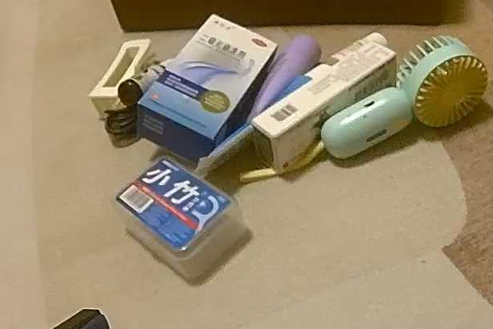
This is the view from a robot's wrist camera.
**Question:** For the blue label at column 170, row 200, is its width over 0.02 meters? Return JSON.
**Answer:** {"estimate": true}

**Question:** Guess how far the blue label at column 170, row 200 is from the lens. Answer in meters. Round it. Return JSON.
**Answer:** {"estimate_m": 0.40}

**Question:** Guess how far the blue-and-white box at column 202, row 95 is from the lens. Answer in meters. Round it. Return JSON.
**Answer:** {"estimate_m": 0.45}

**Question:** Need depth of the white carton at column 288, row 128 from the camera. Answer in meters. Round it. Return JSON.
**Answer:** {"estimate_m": 0.42}

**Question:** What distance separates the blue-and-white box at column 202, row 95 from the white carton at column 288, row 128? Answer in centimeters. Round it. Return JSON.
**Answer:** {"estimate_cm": 8}

